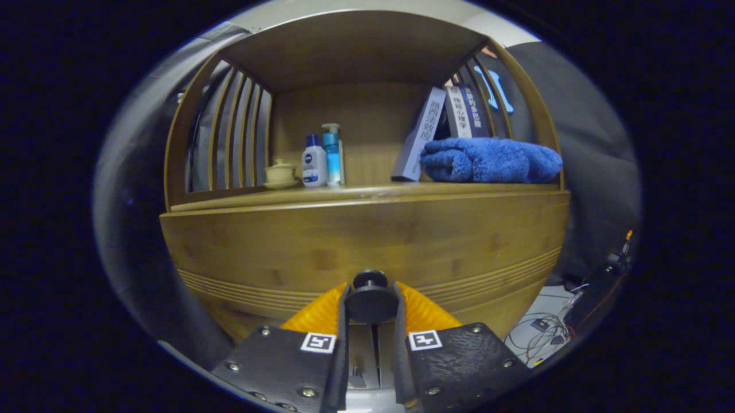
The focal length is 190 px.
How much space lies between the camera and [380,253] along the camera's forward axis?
14.0 centimetres

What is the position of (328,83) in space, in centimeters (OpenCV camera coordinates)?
(-13.3, -45.3, 42.2)

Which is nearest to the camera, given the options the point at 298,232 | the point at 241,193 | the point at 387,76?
the point at 298,232

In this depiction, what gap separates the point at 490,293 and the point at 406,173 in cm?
27.0

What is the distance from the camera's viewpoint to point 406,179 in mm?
354

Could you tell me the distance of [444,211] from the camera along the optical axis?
13.6 centimetres

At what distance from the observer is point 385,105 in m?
0.458

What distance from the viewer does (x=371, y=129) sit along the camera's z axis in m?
0.471

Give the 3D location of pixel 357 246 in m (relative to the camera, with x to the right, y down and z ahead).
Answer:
(-0.011, 0.028, 0.138)

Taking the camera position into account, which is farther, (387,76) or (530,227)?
(387,76)

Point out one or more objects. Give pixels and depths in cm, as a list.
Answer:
- taller blue pump bottle [332,155]: 40.8 cm
- drawer [368,247]: 13.9 cm
- saucer [281,184]: 38.5 cm
- folded blue towel [490,160]: 14.7 cm
- counter [356,191]: 14.0 cm

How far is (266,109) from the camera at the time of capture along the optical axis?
413 millimetres

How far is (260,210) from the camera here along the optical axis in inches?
5.08

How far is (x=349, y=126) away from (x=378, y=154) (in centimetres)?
12.1

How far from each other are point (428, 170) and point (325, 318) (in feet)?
0.862

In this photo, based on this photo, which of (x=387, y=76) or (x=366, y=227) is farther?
(x=387, y=76)

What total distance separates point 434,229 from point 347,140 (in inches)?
16.85

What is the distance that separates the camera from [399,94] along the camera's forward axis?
45.3cm
